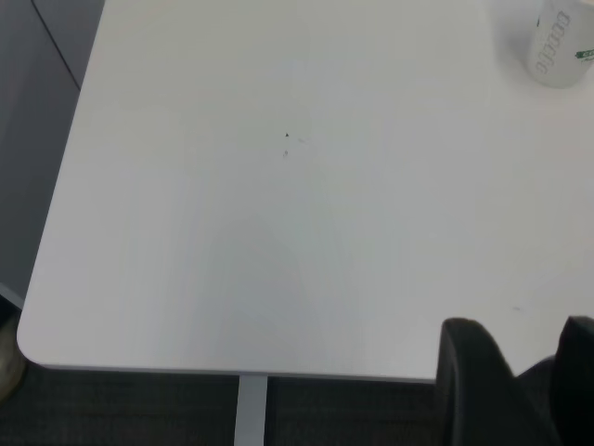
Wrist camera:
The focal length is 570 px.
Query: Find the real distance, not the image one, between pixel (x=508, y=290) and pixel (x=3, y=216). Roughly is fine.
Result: Straight line: 77 centimetres.
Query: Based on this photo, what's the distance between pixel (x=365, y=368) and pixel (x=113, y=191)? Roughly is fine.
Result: It's about 29 centimetres.
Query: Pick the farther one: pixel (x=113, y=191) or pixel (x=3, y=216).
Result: My answer is pixel (x=3, y=216).
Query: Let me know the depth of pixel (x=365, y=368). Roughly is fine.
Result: Depth: 46 centimetres.
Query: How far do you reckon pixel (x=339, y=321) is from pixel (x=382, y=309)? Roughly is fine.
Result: Just about 4 centimetres.
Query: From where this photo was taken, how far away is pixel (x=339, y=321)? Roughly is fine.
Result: Roughly 48 centimetres.
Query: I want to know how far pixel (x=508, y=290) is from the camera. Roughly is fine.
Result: The camera is 49 centimetres from pixel (x=508, y=290).
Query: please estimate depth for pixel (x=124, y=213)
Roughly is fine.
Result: Maybe 53 centimetres.
